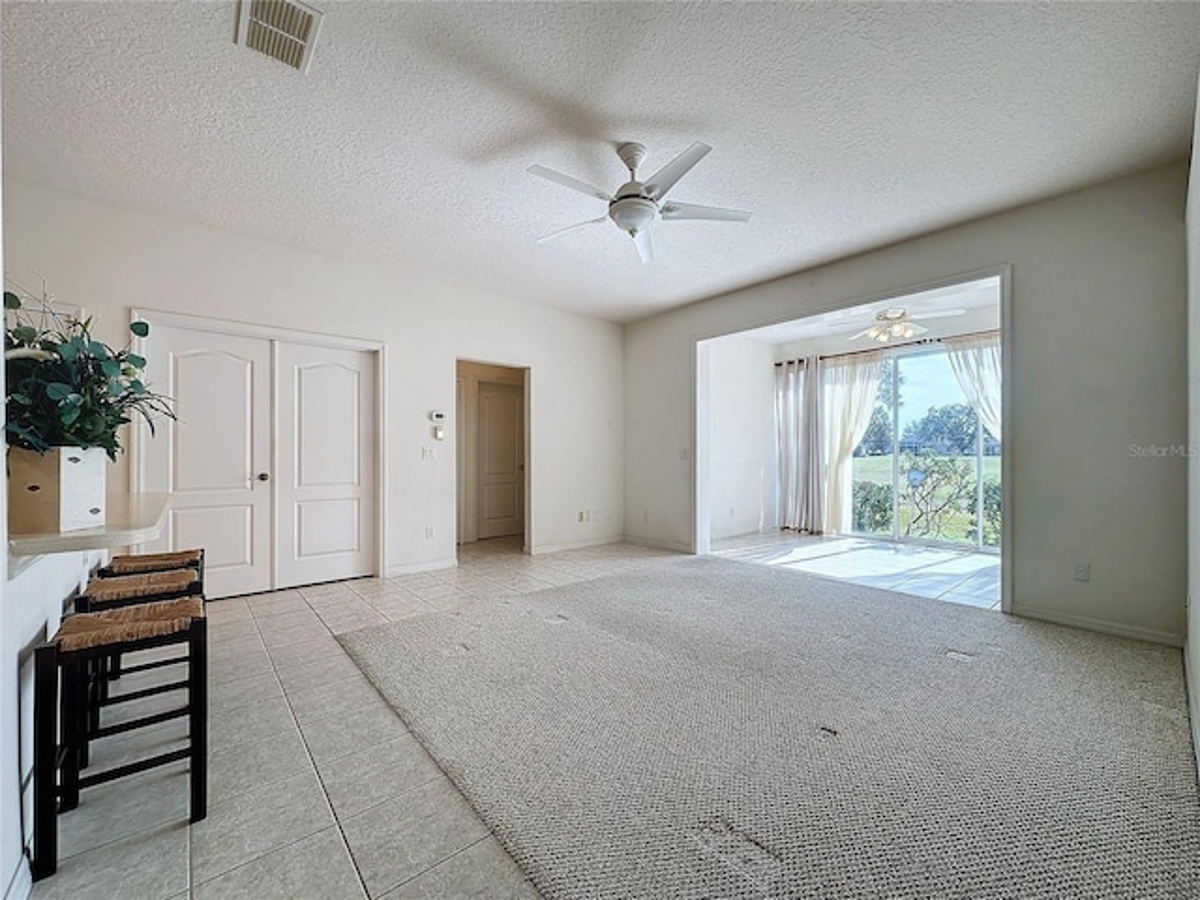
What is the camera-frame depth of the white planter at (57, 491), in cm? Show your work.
Edges: (7, 491), (106, 491)
Real span parallel to the image plane ≈ 27.1 cm
Span in pixels = 106 - 7 = 99 px
Focal length ≈ 510 px
Depth = focal length × real span / span in pixels = 510 × 27.1 / 99 = 139.6 cm
